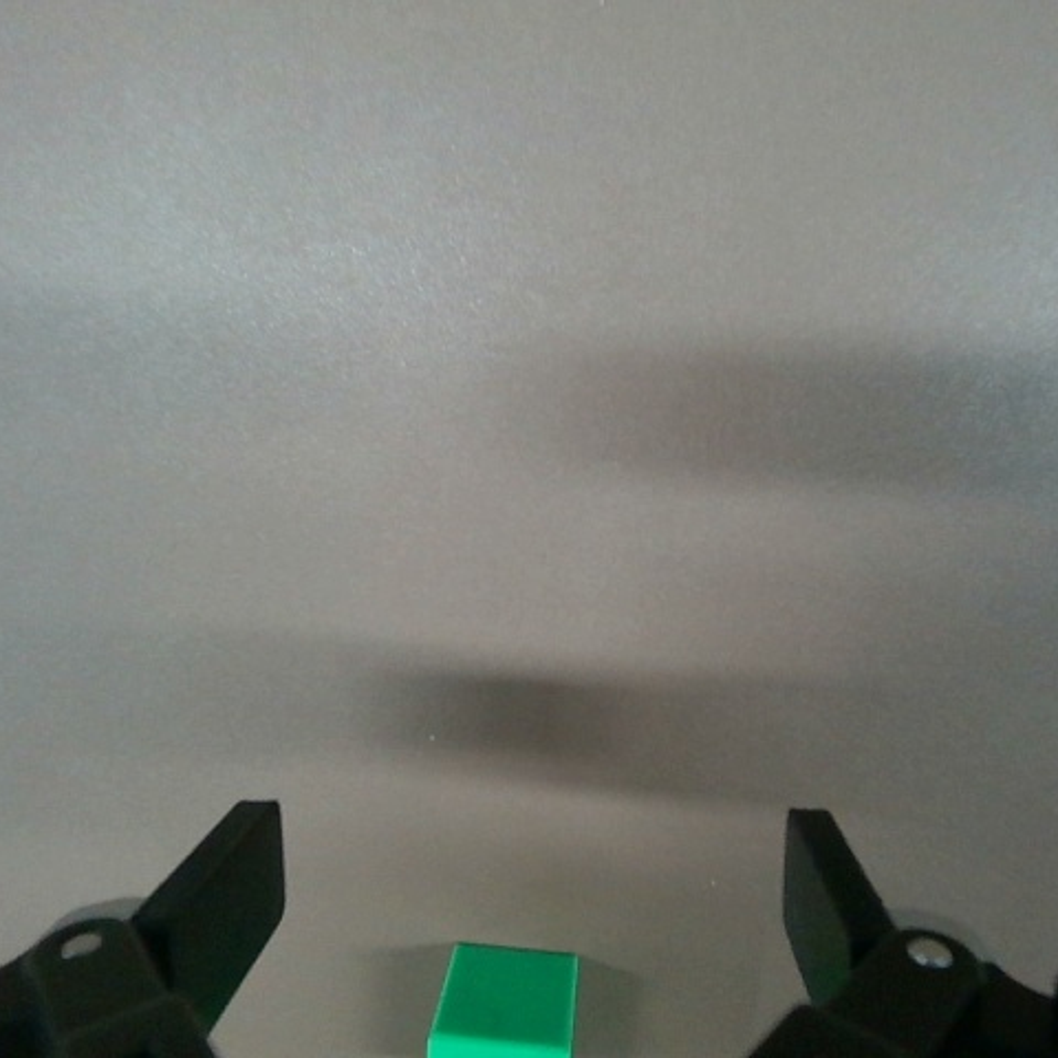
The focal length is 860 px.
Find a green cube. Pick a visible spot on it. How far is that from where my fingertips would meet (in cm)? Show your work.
Where the fingertips would meet: pixel (535, 861), depth ≈ 16.4 cm
Green cube: pixel (510, 997), depth ≈ 22.0 cm
Forward = object depth - fingertip depth = 22.0 - 16.4 = 5.6 cm
Right of the fingertips ≈ -1.0 cm
Down from the fingertips ≈ 5.7 cm
Distance = sqrt(forward^2 + right^2 + down^2) = sqrt(5.6^2 + (-1.0)^2 + 5.7^2) = 8.1 cm
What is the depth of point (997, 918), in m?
0.224
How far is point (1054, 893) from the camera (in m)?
0.222
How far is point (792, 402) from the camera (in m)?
0.198
